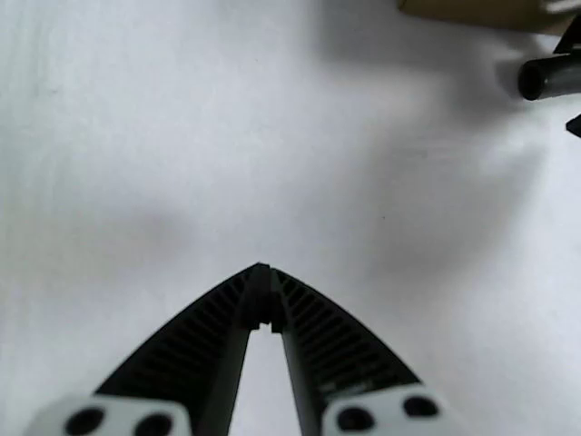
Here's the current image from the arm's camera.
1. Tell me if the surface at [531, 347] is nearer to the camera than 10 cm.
No
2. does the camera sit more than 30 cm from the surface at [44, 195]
No
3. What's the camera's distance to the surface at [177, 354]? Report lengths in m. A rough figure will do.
About 0.09 m
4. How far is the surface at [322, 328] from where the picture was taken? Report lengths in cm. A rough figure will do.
About 10 cm
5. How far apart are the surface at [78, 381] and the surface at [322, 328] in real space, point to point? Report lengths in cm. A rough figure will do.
About 12 cm
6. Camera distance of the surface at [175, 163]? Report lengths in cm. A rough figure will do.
About 18 cm
